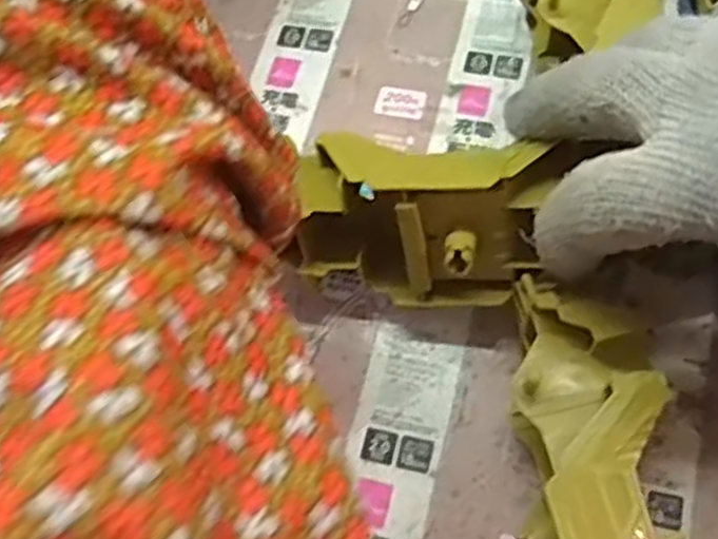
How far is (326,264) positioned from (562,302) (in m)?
0.097

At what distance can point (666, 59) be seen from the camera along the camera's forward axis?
0.232 m

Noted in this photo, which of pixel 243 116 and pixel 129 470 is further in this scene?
pixel 243 116

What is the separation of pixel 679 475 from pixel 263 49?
277 millimetres

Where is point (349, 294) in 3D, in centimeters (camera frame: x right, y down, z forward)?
(-0.4, 1.1, 33.7)

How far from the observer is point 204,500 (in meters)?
0.162

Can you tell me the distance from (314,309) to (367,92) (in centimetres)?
11.4

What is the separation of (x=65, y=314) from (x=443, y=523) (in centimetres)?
17.7

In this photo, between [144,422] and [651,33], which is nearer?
[144,422]

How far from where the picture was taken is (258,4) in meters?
0.414

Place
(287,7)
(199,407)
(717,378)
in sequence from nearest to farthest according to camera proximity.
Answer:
(199,407), (717,378), (287,7)

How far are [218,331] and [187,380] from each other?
18 mm

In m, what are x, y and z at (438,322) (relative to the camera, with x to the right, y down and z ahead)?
(0.033, 0.022, 0.322)

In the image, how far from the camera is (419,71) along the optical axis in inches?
15.07

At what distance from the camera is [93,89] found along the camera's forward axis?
0.688ft

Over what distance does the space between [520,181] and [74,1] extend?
0.159 m

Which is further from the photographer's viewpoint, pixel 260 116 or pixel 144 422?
pixel 260 116

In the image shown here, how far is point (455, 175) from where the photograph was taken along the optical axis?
272mm

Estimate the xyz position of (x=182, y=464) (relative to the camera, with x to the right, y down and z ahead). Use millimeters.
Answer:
(-35, 39, 158)

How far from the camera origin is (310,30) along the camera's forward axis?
403 millimetres

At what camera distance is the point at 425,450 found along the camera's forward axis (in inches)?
11.96

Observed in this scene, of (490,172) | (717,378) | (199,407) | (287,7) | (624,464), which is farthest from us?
(287,7)

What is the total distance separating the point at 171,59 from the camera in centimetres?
22.9
